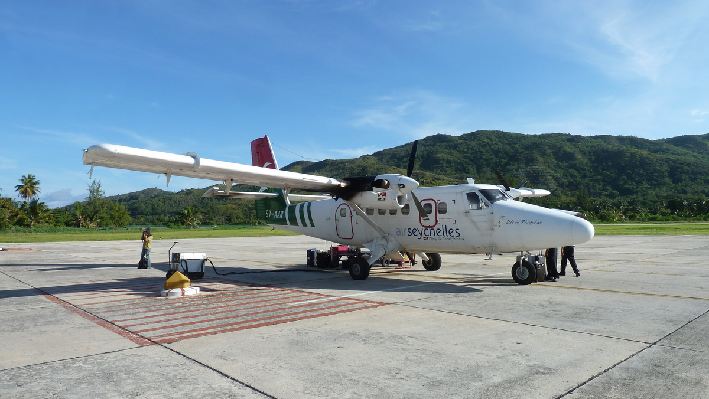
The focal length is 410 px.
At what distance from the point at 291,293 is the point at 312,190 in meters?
4.08

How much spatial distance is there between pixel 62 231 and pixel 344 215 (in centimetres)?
6409

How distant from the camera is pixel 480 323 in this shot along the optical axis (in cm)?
711

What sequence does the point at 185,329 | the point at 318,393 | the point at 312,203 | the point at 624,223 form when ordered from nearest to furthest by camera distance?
the point at 318,393, the point at 185,329, the point at 312,203, the point at 624,223

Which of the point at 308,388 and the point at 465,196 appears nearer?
the point at 308,388

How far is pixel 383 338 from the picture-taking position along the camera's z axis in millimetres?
6246

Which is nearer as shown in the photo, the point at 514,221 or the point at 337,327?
the point at 337,327

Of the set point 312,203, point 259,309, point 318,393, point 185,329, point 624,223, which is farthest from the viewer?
point 624,223

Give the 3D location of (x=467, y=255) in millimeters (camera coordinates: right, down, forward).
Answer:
(6246, 3115, 22562)

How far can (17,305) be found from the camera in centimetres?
914

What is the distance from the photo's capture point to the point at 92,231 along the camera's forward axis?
6344 cm

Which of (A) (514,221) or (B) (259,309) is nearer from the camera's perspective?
(B) (259,309)

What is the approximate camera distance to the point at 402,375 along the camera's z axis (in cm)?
469

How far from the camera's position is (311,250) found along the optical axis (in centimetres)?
1703

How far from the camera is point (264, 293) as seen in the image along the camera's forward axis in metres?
10.5

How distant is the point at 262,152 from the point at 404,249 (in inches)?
320

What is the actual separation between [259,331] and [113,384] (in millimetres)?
2508

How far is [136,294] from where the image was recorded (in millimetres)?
10422

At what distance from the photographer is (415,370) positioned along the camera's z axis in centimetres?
486

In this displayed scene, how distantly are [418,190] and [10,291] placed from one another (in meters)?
12.0

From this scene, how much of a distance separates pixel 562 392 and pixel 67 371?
18.4 ft

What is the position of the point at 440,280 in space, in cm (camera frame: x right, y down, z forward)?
(266, 252, 1266)

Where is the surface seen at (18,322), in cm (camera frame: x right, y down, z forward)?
(-616, 225, 748)
